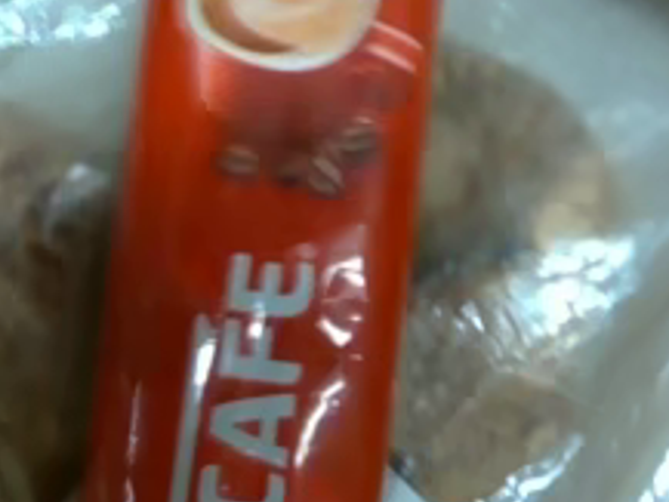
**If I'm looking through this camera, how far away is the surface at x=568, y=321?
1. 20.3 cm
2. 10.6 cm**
2

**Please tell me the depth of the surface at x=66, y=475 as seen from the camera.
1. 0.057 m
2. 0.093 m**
2

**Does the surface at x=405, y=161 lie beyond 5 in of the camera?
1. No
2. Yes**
1

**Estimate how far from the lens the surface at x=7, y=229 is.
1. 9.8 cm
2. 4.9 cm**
1

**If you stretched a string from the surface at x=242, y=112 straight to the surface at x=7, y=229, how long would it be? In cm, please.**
2.9 cm

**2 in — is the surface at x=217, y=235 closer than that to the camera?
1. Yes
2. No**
2

